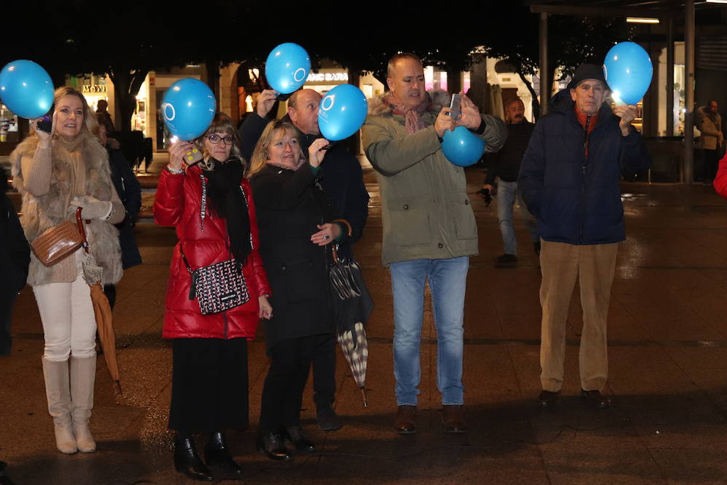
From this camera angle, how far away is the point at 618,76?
6.44 metres

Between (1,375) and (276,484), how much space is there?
2.97m

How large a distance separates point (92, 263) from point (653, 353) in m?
4.07

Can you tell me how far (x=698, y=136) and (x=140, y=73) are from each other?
19.5 m

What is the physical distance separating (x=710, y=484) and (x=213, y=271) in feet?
8.09

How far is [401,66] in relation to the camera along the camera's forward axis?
608cm

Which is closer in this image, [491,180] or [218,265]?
[218,265]

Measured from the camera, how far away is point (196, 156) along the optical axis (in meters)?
5.41

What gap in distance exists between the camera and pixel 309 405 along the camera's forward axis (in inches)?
268

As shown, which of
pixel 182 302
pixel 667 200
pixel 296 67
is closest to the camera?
pixel 182 302

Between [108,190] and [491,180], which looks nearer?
[108,190]

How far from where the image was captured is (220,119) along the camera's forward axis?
5.64 metres

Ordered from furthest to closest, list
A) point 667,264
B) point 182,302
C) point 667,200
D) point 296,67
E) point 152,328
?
point 667,200
point 667,264
point 152,328
point 296,67
point 182,302

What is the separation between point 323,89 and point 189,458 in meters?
40.1

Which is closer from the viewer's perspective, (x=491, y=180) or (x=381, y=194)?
(x=381, y=194)

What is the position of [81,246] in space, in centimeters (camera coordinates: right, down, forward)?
(-143, 2, 581)

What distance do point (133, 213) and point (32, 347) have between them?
239cm

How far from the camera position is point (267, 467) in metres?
5.60

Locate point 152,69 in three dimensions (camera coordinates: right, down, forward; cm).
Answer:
(-686, -564, 3728)

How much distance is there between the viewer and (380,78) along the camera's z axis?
36272mm

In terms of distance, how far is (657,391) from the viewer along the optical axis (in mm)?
6997

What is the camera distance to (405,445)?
234 inches

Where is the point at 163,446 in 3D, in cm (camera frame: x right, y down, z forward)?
(-104, 106, 597)
